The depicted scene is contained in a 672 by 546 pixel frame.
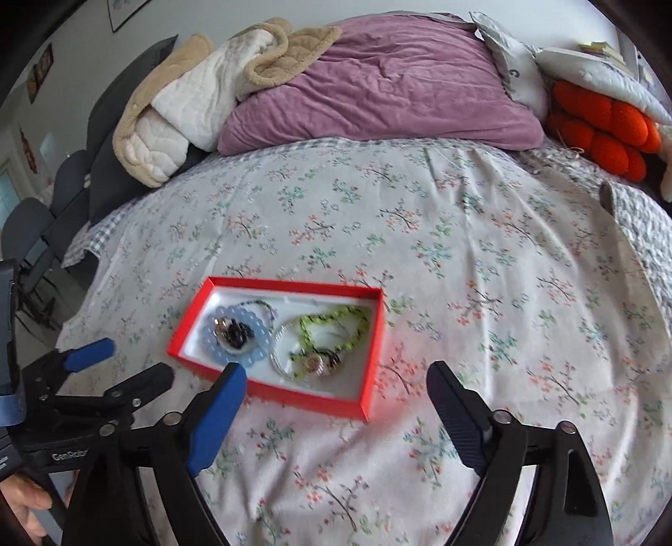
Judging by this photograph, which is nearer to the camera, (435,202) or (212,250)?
(435,202)

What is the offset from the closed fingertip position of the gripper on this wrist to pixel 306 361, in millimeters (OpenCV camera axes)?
(-24, 14, 64)

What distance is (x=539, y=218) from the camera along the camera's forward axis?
0.255m

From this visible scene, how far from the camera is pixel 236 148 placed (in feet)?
1.796

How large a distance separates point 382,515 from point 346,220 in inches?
12.54

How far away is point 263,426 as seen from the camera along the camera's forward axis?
0.641 feet

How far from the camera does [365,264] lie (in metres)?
0.280

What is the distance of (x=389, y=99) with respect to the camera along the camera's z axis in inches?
17.06

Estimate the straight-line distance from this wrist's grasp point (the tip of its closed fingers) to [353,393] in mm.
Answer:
48

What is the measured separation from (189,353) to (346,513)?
19.1 centimetres

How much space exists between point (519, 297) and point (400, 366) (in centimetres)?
14.6

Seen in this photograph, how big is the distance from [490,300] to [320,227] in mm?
222

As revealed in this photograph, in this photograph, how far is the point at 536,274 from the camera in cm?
23.0

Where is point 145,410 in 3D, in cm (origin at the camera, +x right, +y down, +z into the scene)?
(-21.3, 12.8, 20.8)

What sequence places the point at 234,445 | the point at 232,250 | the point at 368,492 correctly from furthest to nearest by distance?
the point at 232,250
the point at 234,445
the point at 368,492

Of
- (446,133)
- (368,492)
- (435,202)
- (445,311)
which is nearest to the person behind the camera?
(368,492)

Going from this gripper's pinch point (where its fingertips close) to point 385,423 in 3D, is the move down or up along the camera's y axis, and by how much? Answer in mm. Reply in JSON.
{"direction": "down", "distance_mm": 62}

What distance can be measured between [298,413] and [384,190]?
0.294 meters

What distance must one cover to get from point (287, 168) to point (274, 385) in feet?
1.194

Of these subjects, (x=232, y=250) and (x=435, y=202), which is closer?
(x=435, y=202)

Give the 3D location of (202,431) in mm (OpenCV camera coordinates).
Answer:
(-42, 42, 65)

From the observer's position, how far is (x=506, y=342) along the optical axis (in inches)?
7.86

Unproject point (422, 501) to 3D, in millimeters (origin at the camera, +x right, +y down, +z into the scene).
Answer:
(62, 149, 136)

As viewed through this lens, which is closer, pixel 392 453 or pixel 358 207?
pixel 392 453

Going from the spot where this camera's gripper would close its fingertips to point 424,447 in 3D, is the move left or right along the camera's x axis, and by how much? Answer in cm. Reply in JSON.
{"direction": "right", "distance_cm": 6.4}

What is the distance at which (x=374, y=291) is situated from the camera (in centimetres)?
20.0

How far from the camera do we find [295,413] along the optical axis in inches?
7.85
